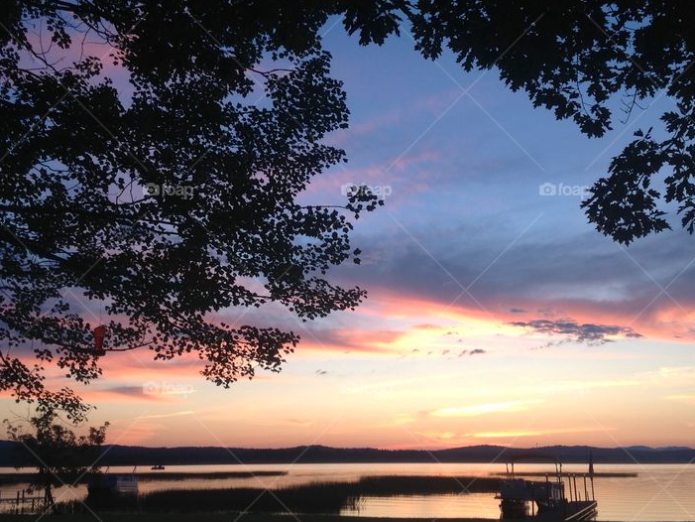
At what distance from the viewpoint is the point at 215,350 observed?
14722 mm

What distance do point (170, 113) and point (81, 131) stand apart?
5.17ft

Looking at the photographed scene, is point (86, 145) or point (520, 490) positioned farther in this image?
point (520, 490)

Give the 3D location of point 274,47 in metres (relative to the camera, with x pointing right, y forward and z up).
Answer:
(-1.43, 14.68, 4.16)

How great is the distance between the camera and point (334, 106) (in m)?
14.6

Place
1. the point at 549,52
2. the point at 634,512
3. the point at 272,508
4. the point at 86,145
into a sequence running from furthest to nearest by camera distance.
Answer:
the point at 634,512 → the point at 272,508 → the point at 86,145 → the point at 549,52

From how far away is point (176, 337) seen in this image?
14530 millimetres

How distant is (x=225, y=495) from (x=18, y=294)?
1899 inches

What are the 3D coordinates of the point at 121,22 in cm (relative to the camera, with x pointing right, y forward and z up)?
(-394, 1315, 416)

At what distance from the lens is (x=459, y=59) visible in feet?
41.8

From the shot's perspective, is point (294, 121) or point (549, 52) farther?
point (294, 121)

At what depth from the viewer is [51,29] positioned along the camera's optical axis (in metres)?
15.0

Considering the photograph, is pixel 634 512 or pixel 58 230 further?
pixel 634 512

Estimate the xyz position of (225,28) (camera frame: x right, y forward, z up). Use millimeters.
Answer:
(-1950, 12068, 3719)

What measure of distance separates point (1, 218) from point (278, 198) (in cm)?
516

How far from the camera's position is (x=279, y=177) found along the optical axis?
47.0 ft

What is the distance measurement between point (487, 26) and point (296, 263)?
577cm

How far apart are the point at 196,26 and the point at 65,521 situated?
18.7m

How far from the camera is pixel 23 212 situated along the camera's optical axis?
1376 cm

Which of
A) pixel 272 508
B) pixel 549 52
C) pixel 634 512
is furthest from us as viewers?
pixel 634 512

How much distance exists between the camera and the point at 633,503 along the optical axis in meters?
72.1

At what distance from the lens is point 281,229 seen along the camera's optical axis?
14.1 metres

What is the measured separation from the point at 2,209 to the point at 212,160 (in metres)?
3.97
